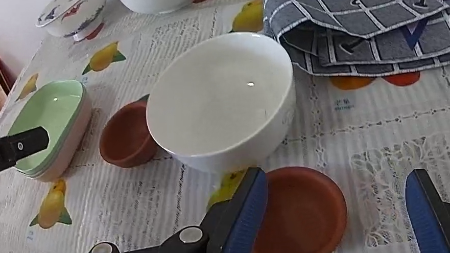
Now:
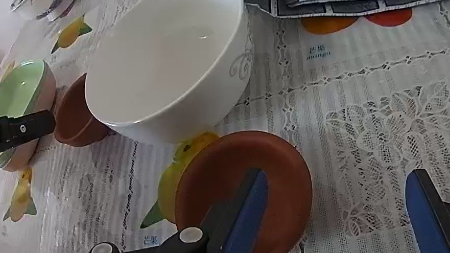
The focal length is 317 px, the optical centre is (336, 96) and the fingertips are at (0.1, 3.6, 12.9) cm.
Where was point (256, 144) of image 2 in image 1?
[301, 177]
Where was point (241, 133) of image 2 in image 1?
[286, 168]
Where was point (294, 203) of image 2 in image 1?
[328, 222]
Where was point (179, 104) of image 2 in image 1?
[243, 145]
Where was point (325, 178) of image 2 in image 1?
[351, 204]
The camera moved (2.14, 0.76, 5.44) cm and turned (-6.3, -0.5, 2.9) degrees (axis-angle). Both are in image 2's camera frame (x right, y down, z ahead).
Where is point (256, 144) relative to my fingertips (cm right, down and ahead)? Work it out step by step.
Same point in image 1: (301, 177)
Lens distortion: small
With the camera's turn undone = (301, 177) rotated by (6.3, 0.5, -2.9) degrees = (308, 142)
Disparity in x = 308 - 256 = 52 px
Pixels from centre = 308 - 336 = -28 px
Depth = (focal length * move right - pixels from centre * move ahead) / disparity = (317 * 2.14 - (-28) * 5.44) / 52 = (678.38 - (-152.32)) / 52 = 830.7 / 52 = 16.0 cm
Right of the camera: about -4.2 cm
Down from the camera: about 2.5 cm
Offset = (right, down, depth) - fingertips = (-4.2, 2.5, 16.0) - (0.1, 3.6, 12.9) = (-4.3, -1.1, 3.1) cm
Would the fingertips close on that exact spot? no
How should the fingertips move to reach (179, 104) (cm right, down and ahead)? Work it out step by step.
Same point in image 1: (243, 145)
Lens distortion: too large to triangulate
Depth by eye: about 13.9 cm
Right of the camera: about -7.6 cm
Down from the camera: about 0.4 cm
Offset = (right, down, depth) - fingertips = (-7.6, 0.4, 13.9) - (0.1, 3.6, 12.9) = (-7.7, -3.2, 1.0) cm
Would the fingertips close on that exact spot? no
